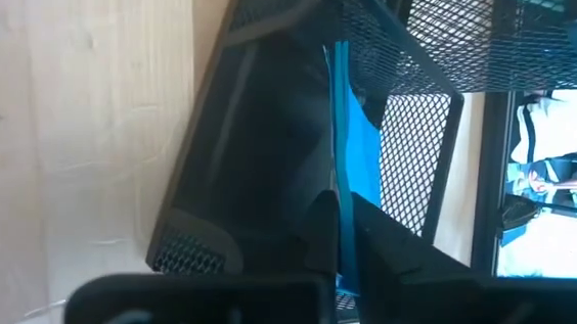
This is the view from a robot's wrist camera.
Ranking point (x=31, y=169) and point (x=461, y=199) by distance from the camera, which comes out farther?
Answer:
Point (x=461, y=199).
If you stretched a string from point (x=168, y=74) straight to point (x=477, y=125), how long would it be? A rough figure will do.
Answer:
28cm.
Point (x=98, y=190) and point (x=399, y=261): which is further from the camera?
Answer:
Point (x=98, y=190).
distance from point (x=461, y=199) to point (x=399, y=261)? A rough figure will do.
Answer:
27cm.
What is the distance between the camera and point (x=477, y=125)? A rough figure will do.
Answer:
30cm.
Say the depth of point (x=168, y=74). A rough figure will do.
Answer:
11cm.
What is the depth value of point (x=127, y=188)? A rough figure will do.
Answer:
11cm.
